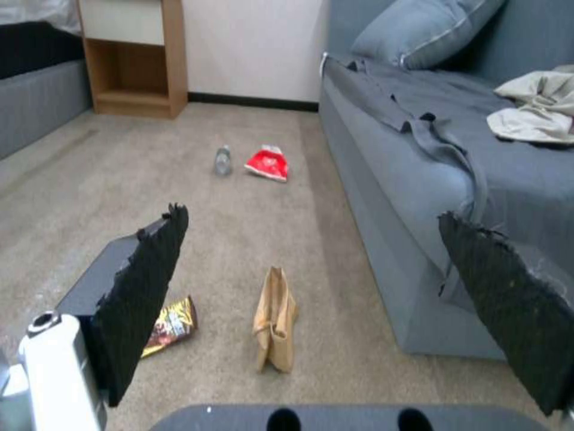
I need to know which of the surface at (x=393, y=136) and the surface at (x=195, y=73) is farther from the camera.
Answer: The surface at (x=195, y=73).
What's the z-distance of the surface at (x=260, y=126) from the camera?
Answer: ~1.58 meters.
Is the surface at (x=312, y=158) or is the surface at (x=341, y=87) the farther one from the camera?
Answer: The surface at (x=312, y=158).
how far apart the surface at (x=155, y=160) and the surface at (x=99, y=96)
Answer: ~0.63 meters.
